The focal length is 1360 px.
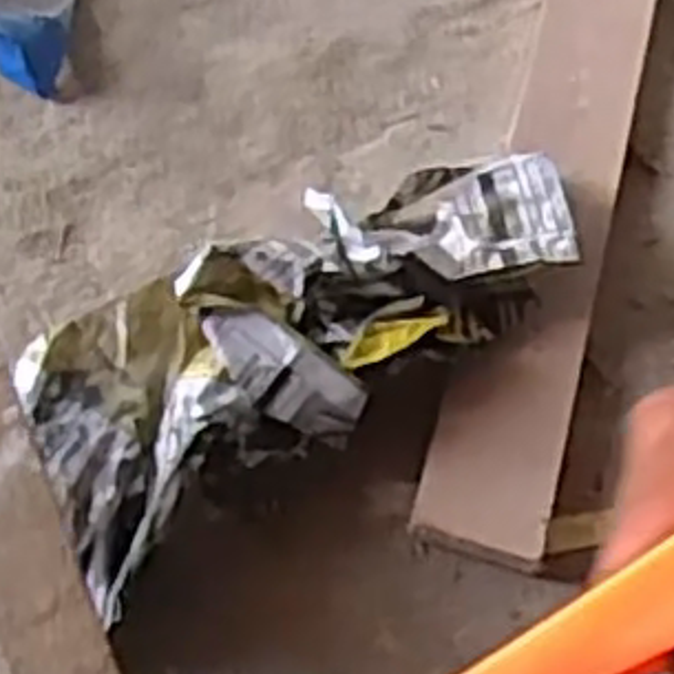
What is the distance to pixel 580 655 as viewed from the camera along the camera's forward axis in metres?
0.34

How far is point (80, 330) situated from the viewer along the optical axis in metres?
0.61

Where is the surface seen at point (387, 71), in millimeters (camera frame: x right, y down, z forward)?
(28, -145, 738)

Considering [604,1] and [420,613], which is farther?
[604,1]

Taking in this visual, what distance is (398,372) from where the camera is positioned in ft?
1.99

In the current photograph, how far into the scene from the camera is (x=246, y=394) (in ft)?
1.91

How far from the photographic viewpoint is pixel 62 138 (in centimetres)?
70.3

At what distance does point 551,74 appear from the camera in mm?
718

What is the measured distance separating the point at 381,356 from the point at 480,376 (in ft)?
0.20

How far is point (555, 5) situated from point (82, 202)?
0.28 m

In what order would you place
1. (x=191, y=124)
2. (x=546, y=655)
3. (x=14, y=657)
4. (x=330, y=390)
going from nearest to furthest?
(x=546, y=655)
(x=14, y=657)
(x=330, y=390)
(x=191, y=124)

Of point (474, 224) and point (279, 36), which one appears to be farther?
point (279, 36)

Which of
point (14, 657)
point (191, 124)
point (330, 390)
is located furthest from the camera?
point (191, 124)

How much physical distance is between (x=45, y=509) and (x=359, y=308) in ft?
0.60

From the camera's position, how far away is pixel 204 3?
750 millimetres

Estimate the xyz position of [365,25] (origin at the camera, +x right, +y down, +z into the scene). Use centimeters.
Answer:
(1.7, -17.4, 75.3)

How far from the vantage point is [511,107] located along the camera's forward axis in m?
0.72

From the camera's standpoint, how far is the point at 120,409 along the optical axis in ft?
1.99

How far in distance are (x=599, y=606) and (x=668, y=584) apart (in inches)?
0.66

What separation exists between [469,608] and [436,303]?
0.431 ft

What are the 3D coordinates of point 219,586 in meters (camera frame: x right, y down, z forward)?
(-0.051, 0.108, 0.601)

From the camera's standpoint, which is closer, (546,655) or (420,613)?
(546,655)
